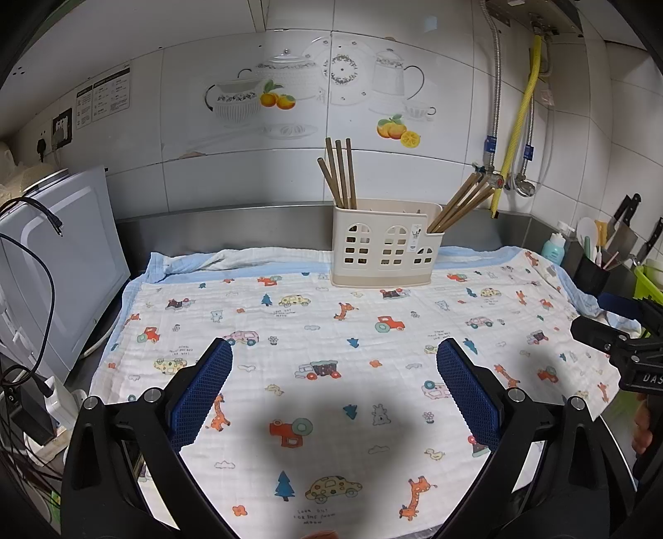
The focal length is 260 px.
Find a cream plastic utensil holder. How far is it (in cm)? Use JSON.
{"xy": [383, 246], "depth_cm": 41.1}
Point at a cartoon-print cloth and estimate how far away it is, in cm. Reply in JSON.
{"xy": [335, 423], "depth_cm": 23.5}
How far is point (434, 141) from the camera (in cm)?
47.7
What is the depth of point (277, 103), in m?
0.390
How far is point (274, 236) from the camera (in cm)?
49.5
